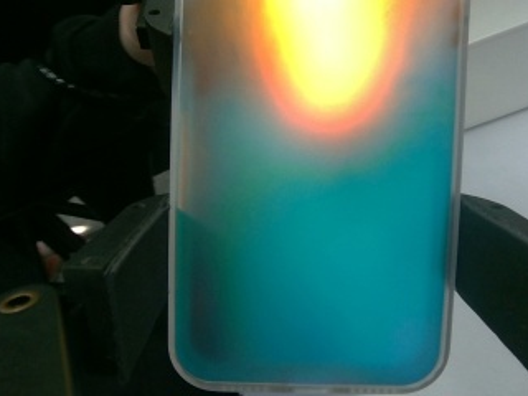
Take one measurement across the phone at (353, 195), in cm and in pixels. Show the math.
Actual size: about 6.7 cm
Endpoints: (172, 192), (457, 197)
Size in the image = sqrt((457 - 172)^2 + (197 - 192)^2) = 285 px
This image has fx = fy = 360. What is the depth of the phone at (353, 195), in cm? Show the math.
Distance = focal length * actual size / size in the image = 360 * 6.7 / 285 = 8.5 cm
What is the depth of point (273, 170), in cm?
8.2
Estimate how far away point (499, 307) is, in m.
0.075
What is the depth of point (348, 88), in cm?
8.4
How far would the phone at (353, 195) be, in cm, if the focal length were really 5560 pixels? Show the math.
Distance = focal length * actual size / size in the image = 5560 * 6.7 / 285 = 130.7 cm
